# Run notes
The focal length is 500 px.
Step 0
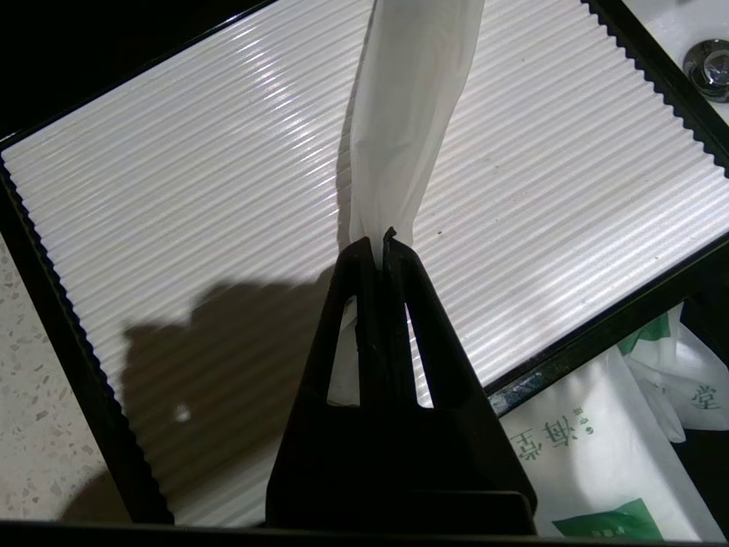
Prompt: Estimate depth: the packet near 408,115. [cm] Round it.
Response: 16 cm

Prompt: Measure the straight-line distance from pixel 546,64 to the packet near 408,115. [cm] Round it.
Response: 6 cm

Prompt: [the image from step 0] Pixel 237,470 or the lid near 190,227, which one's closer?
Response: pixel 237,470

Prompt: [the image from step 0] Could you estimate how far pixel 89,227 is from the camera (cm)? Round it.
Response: 16 cm

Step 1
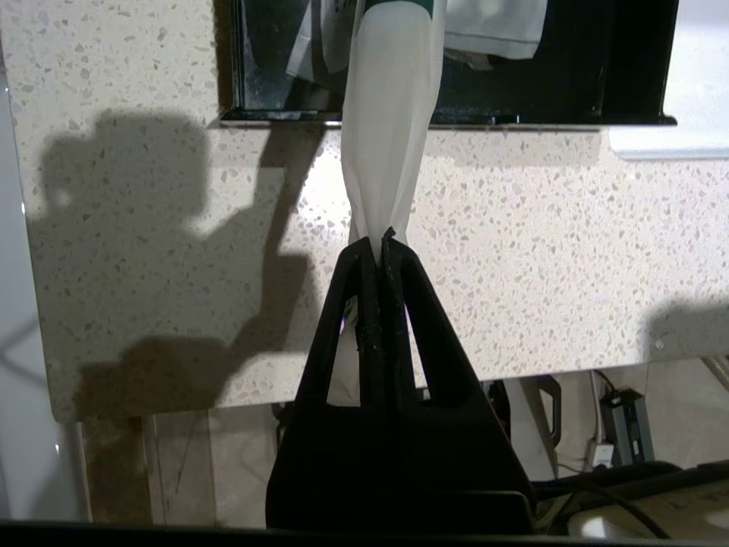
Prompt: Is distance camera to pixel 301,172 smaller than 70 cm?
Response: yes

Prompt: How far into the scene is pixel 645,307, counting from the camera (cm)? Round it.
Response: 32 cm

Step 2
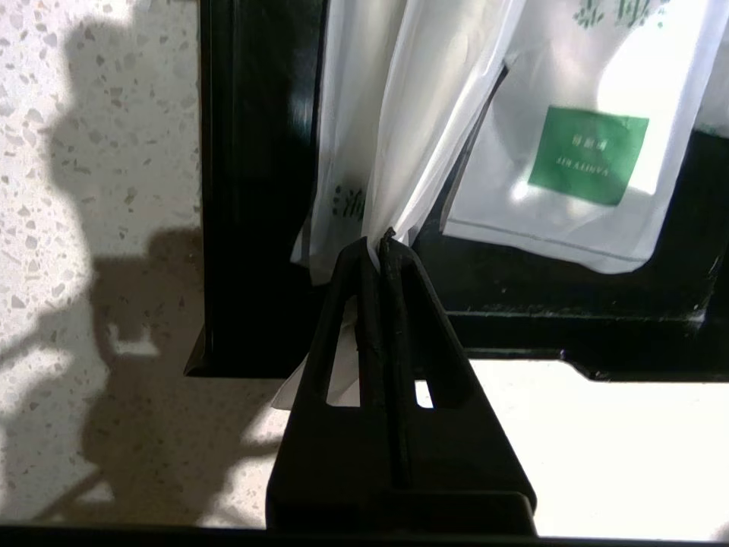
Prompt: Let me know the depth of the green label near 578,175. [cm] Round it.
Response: 16 cm

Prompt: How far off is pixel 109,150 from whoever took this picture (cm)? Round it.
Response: 17 cm

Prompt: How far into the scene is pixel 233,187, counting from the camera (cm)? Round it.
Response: 17 cm

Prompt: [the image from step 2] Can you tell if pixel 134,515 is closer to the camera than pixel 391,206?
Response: no

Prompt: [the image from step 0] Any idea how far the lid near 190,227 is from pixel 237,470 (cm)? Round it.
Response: 8 cm

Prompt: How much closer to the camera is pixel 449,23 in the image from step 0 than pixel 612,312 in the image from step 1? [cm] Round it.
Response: 14 cm

